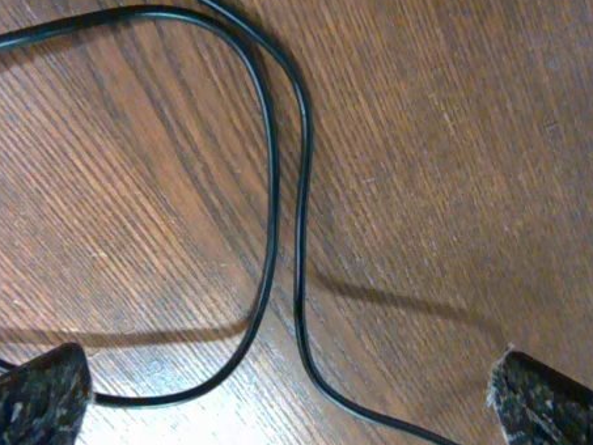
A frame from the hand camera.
I'm wondering how far point 136,127 is from point 59,360.
A: 2.7 inches
B: 1.3 inches
-> A
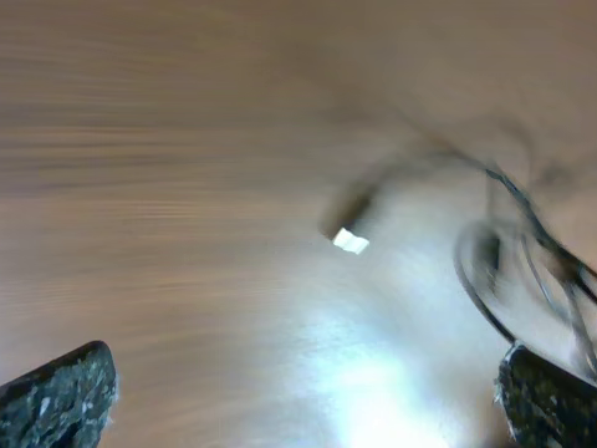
I'm wondering how far point 432,352 is from point 35,141.
A: 13.2 inches
B: 53.2 inches
C: 106.9 inches
D: 26.5 inches
-> A
